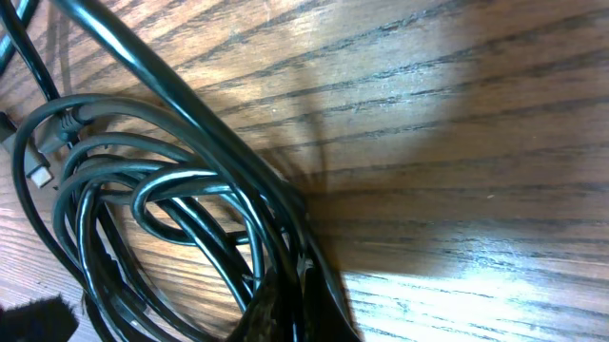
Prompt: What's the approach-axis offset to the small plug near column 39, row 174 from the fingertips (mm)? Number only.
Response: 57

Prompt: is the gripper right of the small plug near column 39, row 174
Answer yes or no.
Response: Yes.

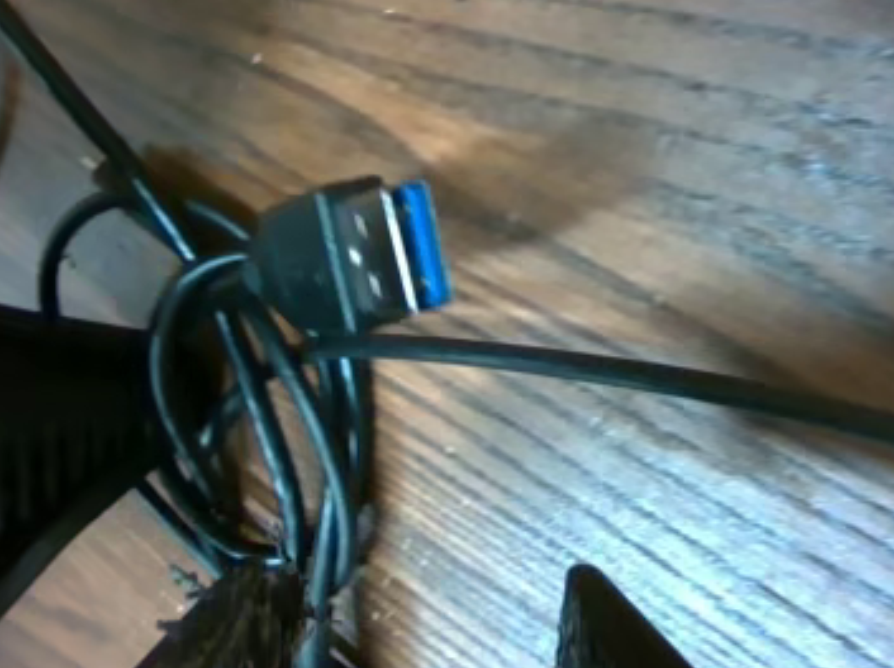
Prompt: What's the approach-axis offset to the plug near column 348, row 264 from the fingertips (mm)? Number only.
Response: 23

Prompt: is the gripper right of the plug near column 348, row 264
Answer yes or no.
Response: Yes.

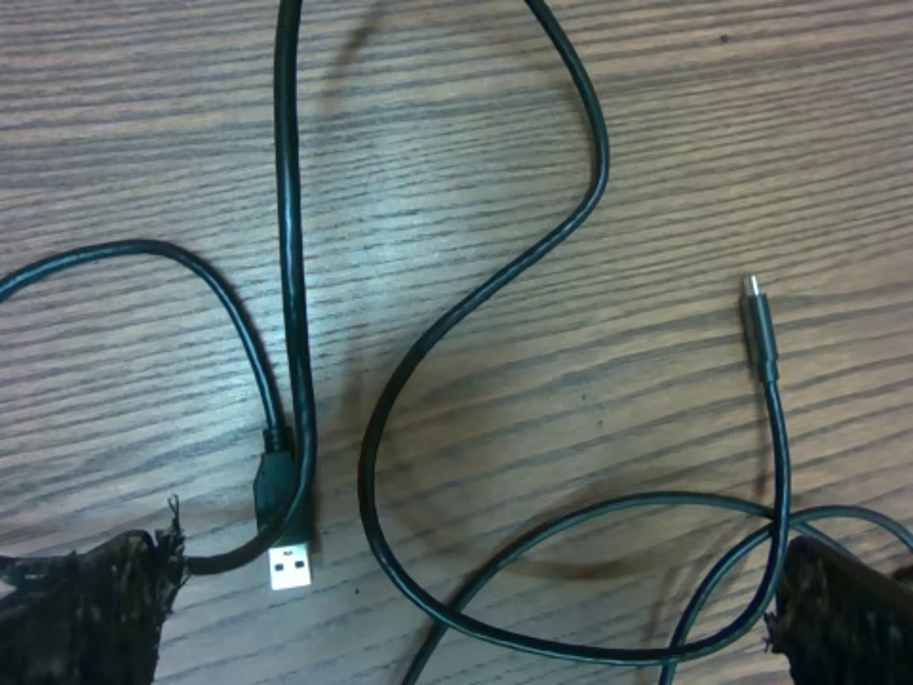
Prompt: What's the approach-axis offset to the plug near column 290, row 569 from the fingertips (mm)? Number only.
Response: 67

Prompt: is the gripper right of the plug near column 290, row 569
Answer yes or no.
Response: Yes.

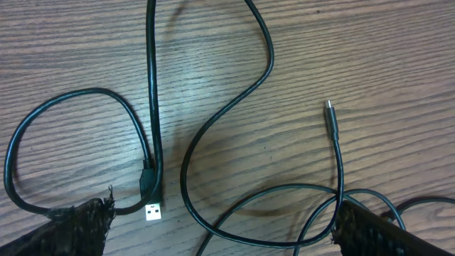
Prompt: What's the approach-axis offset to the plug near column 147, row 181 from the fingertips (mm)? Number only.
Response: 75

Prompt: is the gripper right of the plug near column 147, row 181
Answer yes or no.
Response: Yes.

